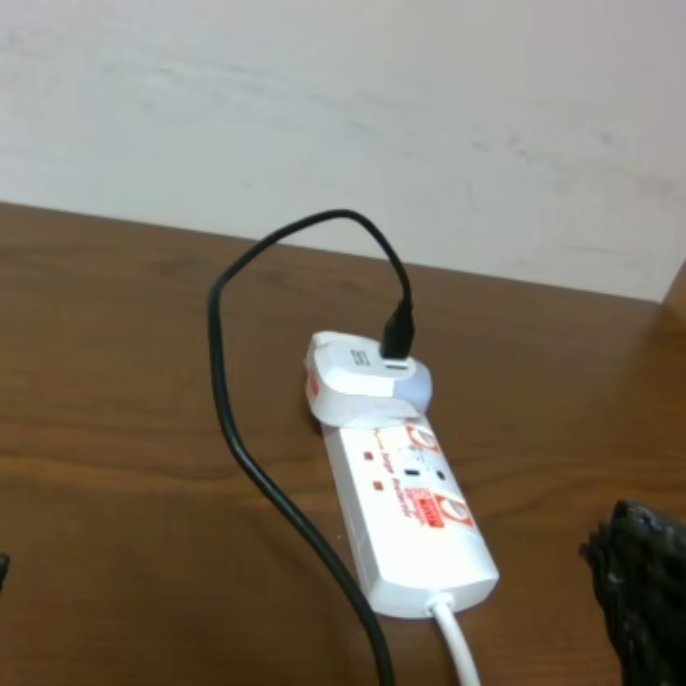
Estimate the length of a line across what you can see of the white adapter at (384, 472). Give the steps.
Physical size ≈ 6.2 cm
Edges: (337, 489), (442, 453)
Size in the image = √((442 − 337)² + (489 − 453)²) = 111 px
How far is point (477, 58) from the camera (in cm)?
54.2
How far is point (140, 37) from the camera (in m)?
0.51
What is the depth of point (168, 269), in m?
0.53
